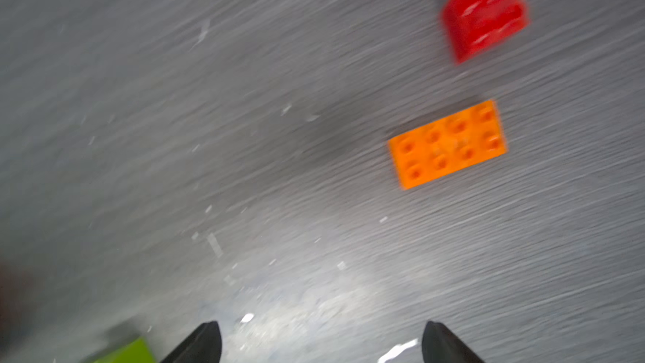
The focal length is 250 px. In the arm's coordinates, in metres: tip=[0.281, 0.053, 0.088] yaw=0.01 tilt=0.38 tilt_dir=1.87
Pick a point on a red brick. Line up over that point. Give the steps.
Red brick: pixel (485, 15)
Going straight down, the gripper lands at: (343, 260)
Error right in the picture ≈ 0.075 m
Error up in the picture ≈ 0.135 m
Picture right, in the arm's axes = (cos(yaw), sin(yaw)) = (cos(0.01), sin(0.01)) = (1.000, 0.010)
Picture up, in the arm's axes = (-sin(yaw), cos(yaw)) = (-0.010, 1.000)
Move = error right × picture right + error up × picture up = 0.075 × (1.000, 0.010) + 0.135 × (-0.010, 1.000) = (0.074, 0.136) m
Goal = tip + move = (0.281, 0.053) + (0.074, 0.136) = (0.355, 0.189) m
Distance to move = √(0.074² + 0.136²) = 0.155 m
Lined up before the move (within 0.02 m)? 0.155 ≥ 0.02, so no
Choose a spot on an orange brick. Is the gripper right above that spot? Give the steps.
Orange brick: pixel (449, 145)
Going straight down, the gripper lands at: (343, 260)
Error right in the picture ≈ 0.063 m
Error up in the picture ≈ 0.071 m
Picture right, in the arm's axes = (cos(yaw), sin(yaw)) = (cos(0.01), sin(0.01)) = (1.000, 0.010)
Picture up, in the arm's axes = (-sin(yaw), cos(yaw)) = (-0.010, 1.000)
Move = error right × picture right + error up × picture up = 0.063 × (1.000, 0.010) + 0.071 × (-0.010, 1.000) = (0.062, 0.072) m
Goal = tip + move = (0.281, 0.053) + (0.062, 0.072) = (0.343, 0.125) m
Distance to move = √(0.062² + 0.072²) = 0.095 m
Lined up (within 0.02 m)? 0.095 ≥ 0.02, so no
